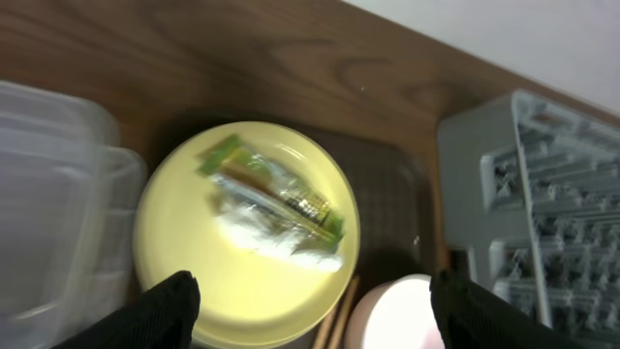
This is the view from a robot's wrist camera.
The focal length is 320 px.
Left of the end effector or right of it, where's the plate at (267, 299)?
left
Along the direction of approach, how far does the plate lie ahead of the tips?
roughly 12.4 cm
Determine the vertical component, in the gripper camera image, of the plate's offset from the gripper's pointing line.
down by 14.1 cm
